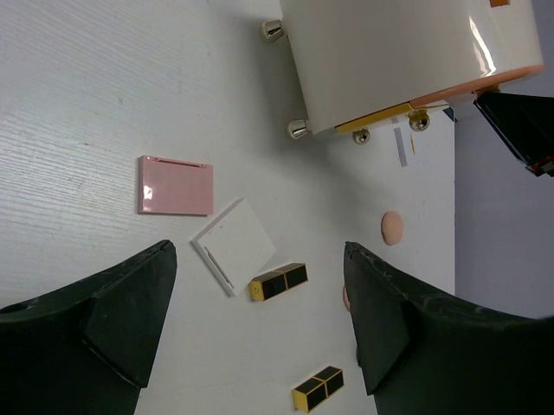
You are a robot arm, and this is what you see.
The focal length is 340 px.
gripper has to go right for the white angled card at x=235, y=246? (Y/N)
N

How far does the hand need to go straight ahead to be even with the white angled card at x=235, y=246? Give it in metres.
0.117 metres.

